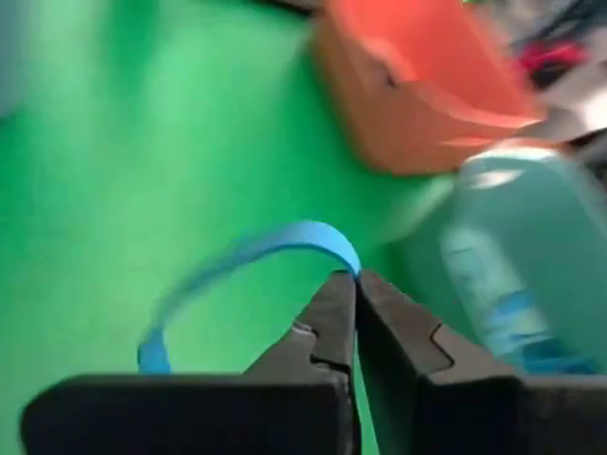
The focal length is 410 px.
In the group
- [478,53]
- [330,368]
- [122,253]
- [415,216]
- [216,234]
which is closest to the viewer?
[330,368]

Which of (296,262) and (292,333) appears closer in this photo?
(292,333)

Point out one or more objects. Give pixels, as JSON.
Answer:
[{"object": "blue rubber band", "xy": [238, 263]}]

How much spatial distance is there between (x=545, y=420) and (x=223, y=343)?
10.72 inches

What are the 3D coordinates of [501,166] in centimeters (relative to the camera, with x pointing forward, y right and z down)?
(37.3, 18.2, -5.6)

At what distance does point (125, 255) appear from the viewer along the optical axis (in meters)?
0.29

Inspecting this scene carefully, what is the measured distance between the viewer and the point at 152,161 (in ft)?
1.10

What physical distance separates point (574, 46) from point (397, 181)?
3.55 meters

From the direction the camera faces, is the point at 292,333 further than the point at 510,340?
No

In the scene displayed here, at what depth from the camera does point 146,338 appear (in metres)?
0.27

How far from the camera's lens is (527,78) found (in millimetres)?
3174

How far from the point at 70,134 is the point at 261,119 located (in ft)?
0.57

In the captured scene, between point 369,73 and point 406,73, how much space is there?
20.1 centimetres

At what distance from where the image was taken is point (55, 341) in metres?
0.24

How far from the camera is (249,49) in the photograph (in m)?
0.47

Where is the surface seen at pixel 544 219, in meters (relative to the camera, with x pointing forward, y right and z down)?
(0.440, 0.262, -0.009)

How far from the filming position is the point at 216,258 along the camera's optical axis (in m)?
0.32

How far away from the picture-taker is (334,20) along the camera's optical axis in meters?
0.46
